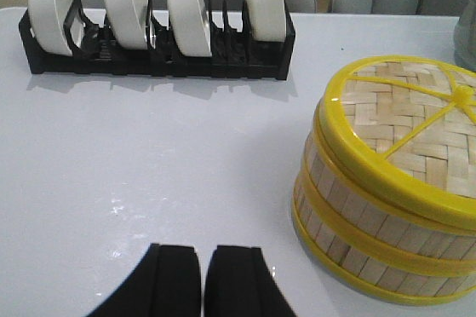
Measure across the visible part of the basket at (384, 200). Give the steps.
Real size ≈ 24.6 cm
Edge pixels: (384, 56), (384, 298)
Size in the image = 298 − 56 = 242 px
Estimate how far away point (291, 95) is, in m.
0.64
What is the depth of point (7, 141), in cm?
54.8
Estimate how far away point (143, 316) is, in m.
0.08
